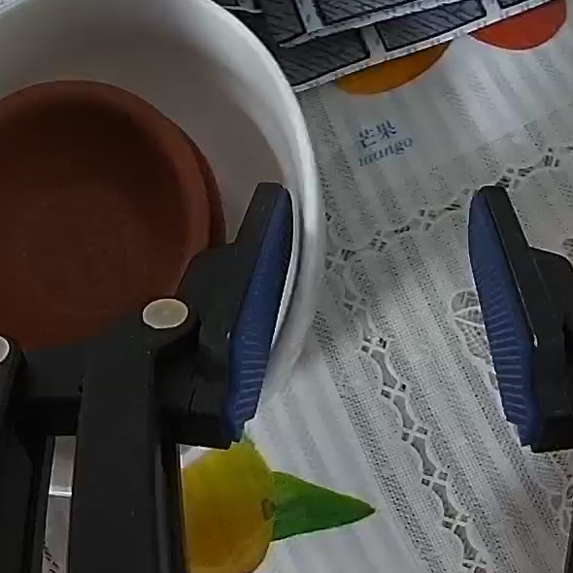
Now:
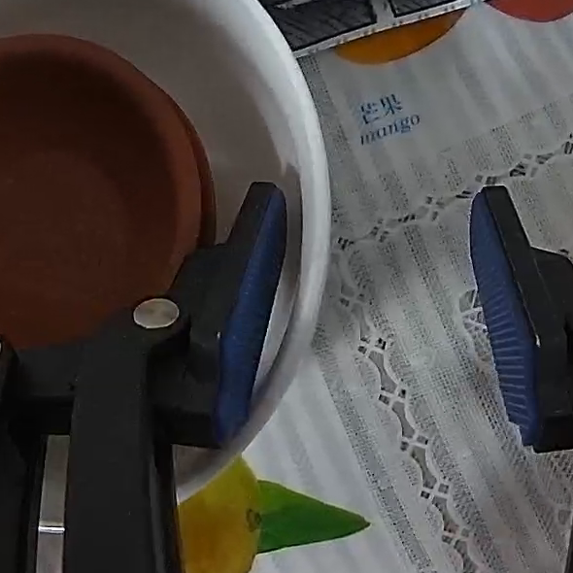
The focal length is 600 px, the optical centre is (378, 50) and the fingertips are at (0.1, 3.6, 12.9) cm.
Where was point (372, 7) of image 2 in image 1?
[365, 43]
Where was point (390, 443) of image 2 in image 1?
[392, 434]
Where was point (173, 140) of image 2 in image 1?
[185, 168]
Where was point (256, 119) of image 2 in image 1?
[263, 146]
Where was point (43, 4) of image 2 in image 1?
[70, 54]
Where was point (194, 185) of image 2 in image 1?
[204, 206]
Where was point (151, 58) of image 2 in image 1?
[166, 97]
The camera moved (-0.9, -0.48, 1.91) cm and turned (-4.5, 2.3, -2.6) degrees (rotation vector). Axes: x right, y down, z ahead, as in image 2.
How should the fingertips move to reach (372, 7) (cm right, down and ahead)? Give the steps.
In image 1: (365, 43)
Lens distortion: small
Corrected for the turn = (365, 43) rotated by (4.5, -2.3, 2.6) degrees = (342, -5)
Disparity in x = 342 - 372 = -30 px
Pixels from centre = 342 - 378 = -36 px
Depth = (focal length × move right - pixels from centre × move ahead) / disparity = (600 × (-0.9) - (-36) × 1.91) / (-30) = (-540 - (-68.76)) / (-30) = -471.24 / (-30) = 15.7 cm
Right of the camera = (x - centre x) × depth / focal length = (372 - 378) × 15.7 / 600 = -0.2 cm
Down from the camera = (y - centre y) × depth / focal length = (7 - 50) × 15.7 / 600 = -1.1 cm
Offset = (right, down, depth) - fingertips = (-0.2, -1.1, 15.7) - (0.1, 3.6, 12.9) = (-0.3, -4.7, 2.8) cm
Between the fingers? no
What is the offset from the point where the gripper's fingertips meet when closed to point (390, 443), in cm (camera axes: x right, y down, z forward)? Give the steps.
In image 1: (392, 434)
Lens distortion: large, but it has little effect on this depth
Corrected for the turn = (392, 434) rotated by (4.5, -2.3, 2.6) degrees = (352, 370)
Disparity in y = 370 - 443 = -73 px
Pixels from centre = 370 - 50 = 320 px
Depth = (focal length × move down - pixels from centre × move ahead) / disparity = (600 × (-0.48) - 320 × 1.91) / (-73) = (-288 - 611.2) / (-73) = -899.2 / (-73) = 12.3 cm
Right of the camera ≈ 0.3 cm
Down from the camera ≈ 9.5 cm
Offset = (right, down, depth) - fingertips = (0.3, 9.5, 12.3) - (0.1, 3.6, 12.9) = (0.2, 5.9, -0.6) cm
Between the fingers? no
